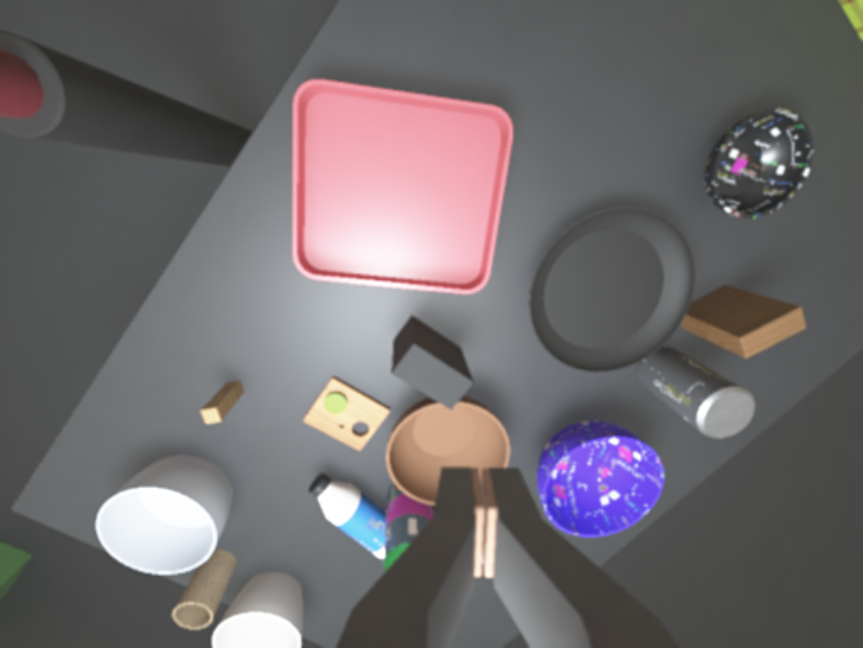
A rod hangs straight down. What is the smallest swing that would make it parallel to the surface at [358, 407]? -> roughly 90°
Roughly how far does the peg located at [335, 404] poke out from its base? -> roughly 9 mm
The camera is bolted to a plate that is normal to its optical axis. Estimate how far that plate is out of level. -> roughly 20°
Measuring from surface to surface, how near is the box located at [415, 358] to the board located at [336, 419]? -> roughly 86 mm
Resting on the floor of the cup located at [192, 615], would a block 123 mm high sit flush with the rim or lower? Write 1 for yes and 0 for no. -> 0
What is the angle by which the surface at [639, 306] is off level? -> roughly 0°
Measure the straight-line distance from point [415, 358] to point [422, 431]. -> roughly 185 mm
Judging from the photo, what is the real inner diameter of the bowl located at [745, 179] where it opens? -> roughly 103 mm
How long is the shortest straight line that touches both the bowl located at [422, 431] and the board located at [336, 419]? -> roughly 20 mm
